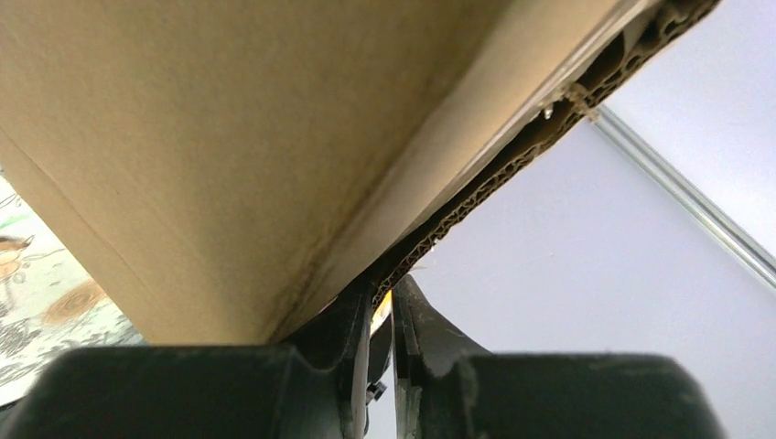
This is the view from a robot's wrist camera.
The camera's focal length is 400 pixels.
[INFO] the box at x=229, y=137 lateral position vs fingertips: left by 1.2 inches
